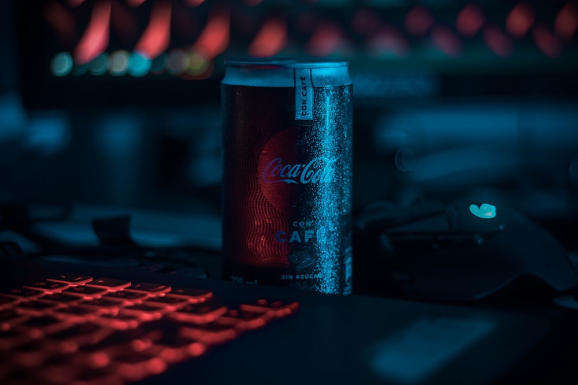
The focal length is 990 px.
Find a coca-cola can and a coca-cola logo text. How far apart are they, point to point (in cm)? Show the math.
Coca-cola can: pixel (286, 174), depth ≈ 43.2 cm
Coca-cola logo text: pixel (299, 171), depth ≈ 43.3 cm
Difference in the image plane ≈ 0.5 cm
Depth difference = 43.3 - 43.2 = 0.1 cm
Straight-line distance = sqrt(difference in the image plane^2 + depth difference^2) = sqrt(0.5^2 + 0.1^2) = 0.5 cm
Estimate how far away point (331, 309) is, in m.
0.380
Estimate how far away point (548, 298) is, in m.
0.460
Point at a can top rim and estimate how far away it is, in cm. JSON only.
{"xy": [285, 62], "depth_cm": 43.2}
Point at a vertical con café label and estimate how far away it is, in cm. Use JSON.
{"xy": [303, 94], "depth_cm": 42.9}
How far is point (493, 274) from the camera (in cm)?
45.3
